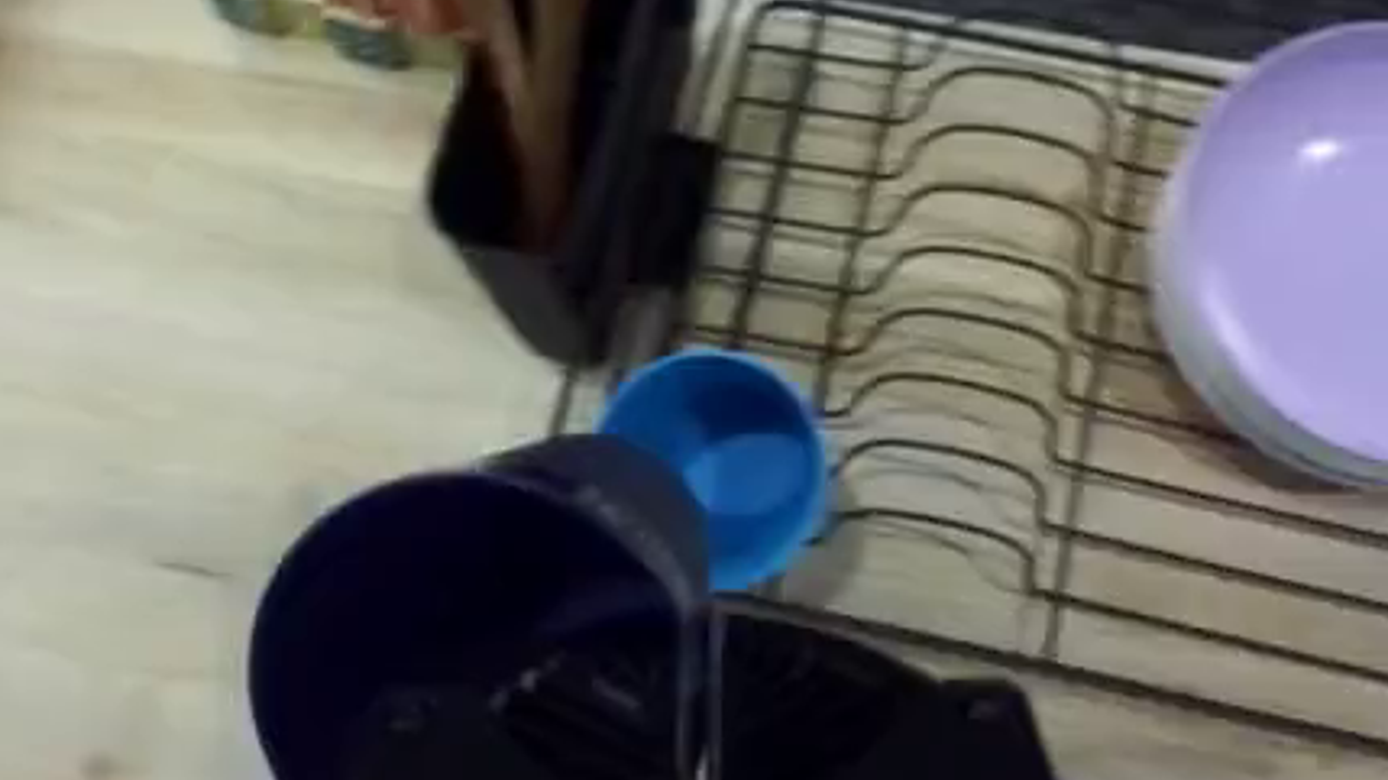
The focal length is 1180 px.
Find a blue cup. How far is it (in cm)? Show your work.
Pixel: (710, 409)
Opposite edges: (665, 360), (798, 548)
Apparent size = √((798 − 665)² + (548 − 360)²) = 230 px
True size ≈ 7.4 cm
Distance from the camera = focal length × true size ÷ apparent size = 1180 × 7.4 ÷ 230 = 38.0 cm
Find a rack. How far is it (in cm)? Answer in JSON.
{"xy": [1069, 538], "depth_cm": 47.9}
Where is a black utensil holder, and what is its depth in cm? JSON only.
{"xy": [558, 289], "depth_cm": 39.3}
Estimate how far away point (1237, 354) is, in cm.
42.2
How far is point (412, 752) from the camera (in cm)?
14.8
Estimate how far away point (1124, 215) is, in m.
0.511
